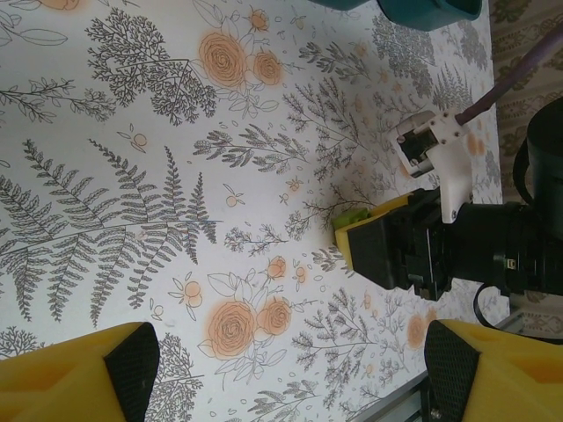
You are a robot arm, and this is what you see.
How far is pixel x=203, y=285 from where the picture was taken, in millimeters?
230 mm
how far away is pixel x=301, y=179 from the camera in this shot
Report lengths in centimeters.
29.6 cm
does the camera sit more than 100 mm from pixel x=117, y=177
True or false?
true
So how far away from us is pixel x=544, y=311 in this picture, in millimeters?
643 mm
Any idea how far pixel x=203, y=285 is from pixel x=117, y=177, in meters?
0.088 m
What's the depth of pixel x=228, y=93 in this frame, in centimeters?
25.2 cm
